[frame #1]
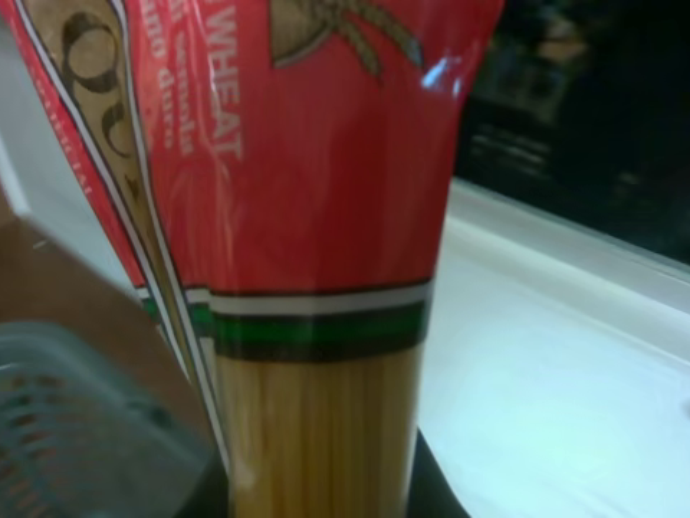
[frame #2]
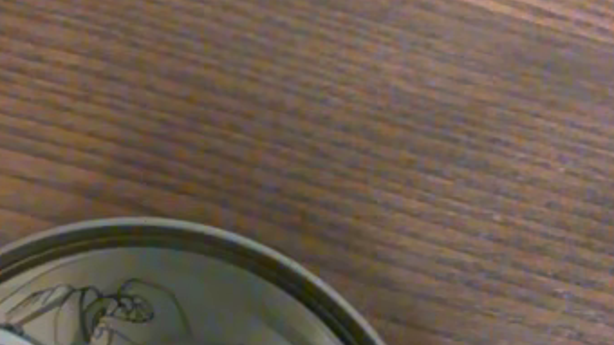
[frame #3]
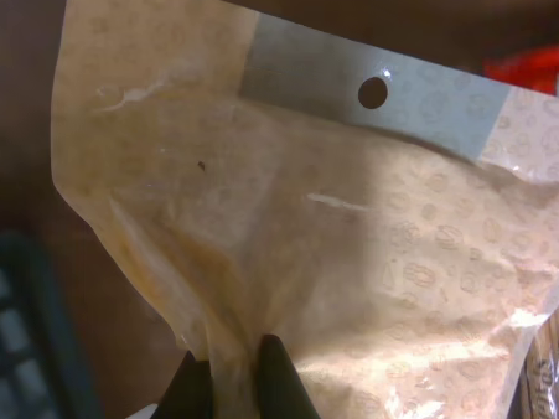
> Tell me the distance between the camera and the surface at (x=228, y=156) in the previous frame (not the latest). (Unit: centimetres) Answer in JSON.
{"answer_cm": 11.4}
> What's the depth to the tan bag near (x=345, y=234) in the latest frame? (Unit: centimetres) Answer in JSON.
{"answer_cm": 16.9}
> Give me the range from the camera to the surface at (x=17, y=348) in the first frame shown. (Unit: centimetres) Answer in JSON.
{"answer_cm": 35.2}
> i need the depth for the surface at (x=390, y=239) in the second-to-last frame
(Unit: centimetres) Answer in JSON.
{"answer_cm": 11.7}
